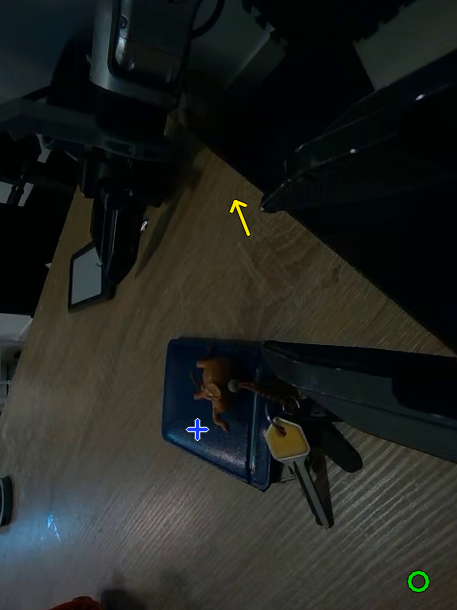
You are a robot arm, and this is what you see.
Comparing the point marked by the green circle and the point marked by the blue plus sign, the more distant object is the point marked by the blue plus sign.
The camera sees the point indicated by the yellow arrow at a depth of 0.250m.
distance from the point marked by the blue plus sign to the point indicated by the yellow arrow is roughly 0.145m
